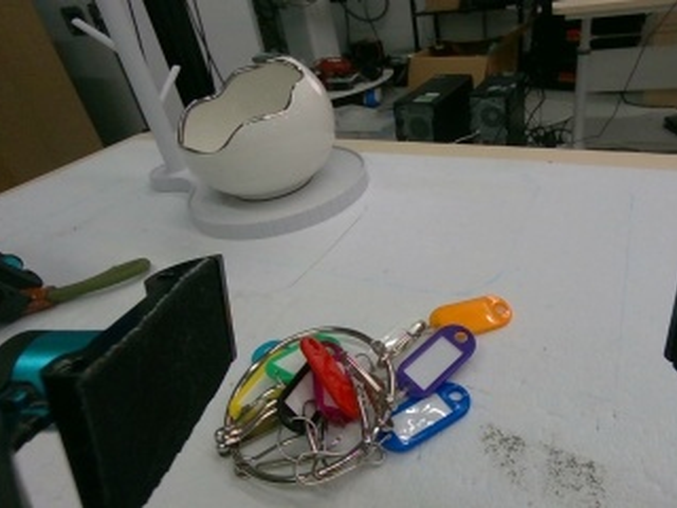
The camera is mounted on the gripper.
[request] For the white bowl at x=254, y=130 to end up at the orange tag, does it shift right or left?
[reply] Right
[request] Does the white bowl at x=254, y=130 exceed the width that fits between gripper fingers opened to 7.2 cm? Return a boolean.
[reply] True
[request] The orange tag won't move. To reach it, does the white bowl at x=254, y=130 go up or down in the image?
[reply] Down
